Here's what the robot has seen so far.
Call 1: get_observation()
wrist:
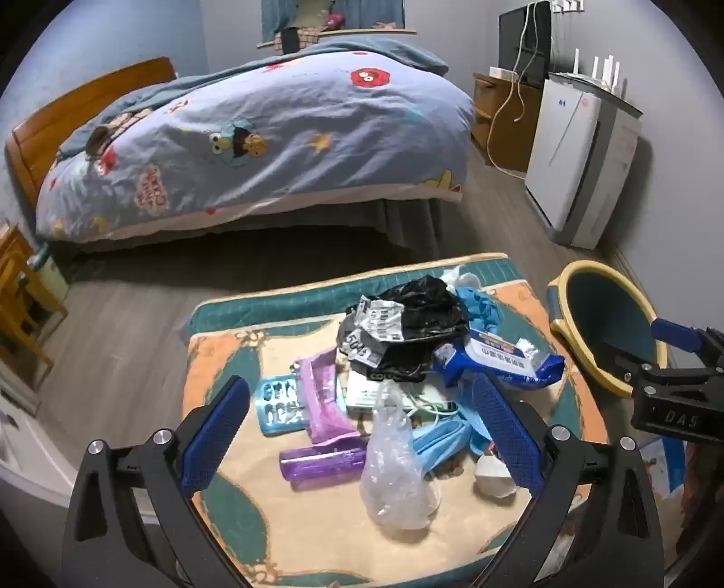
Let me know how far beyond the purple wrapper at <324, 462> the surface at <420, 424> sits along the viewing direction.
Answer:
approximately 0.034 meters
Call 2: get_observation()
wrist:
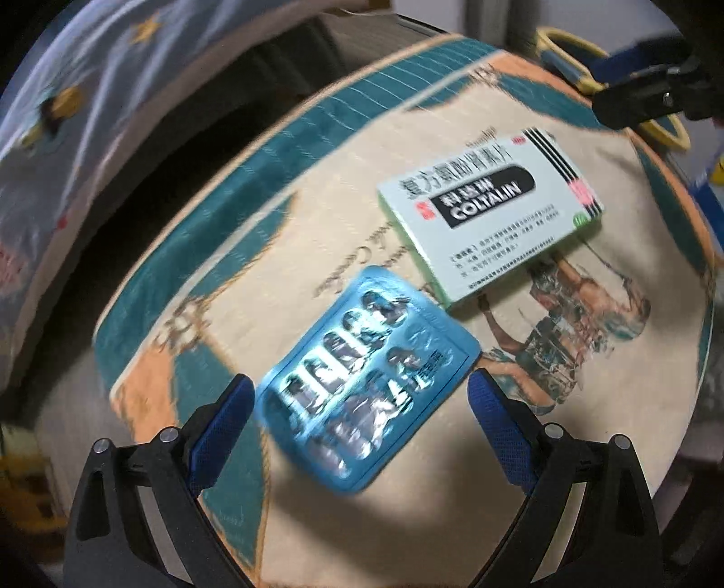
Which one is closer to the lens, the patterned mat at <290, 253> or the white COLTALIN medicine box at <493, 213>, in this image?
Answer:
the white COLTALIN medicine box
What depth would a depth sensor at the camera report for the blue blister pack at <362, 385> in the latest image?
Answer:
approximately 0.116 meters
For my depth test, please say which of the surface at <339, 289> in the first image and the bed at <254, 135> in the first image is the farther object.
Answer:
the bed at <254, 135> in the first image
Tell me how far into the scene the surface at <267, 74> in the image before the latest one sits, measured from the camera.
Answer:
approximately 0.466 meters
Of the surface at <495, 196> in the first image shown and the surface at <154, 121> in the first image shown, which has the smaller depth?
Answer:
the surface at <154, 121> in the first image shown
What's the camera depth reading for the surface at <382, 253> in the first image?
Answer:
approximately 0.788 meters
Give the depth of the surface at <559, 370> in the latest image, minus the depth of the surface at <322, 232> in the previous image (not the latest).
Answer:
-0.752 meters
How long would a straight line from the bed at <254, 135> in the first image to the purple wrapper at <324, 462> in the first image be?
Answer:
approximately 0.588 meters
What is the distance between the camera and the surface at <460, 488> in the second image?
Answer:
approximately 0.103 meters
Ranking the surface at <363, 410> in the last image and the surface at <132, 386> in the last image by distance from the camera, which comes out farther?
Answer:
the surface at <132, 386> in the last image
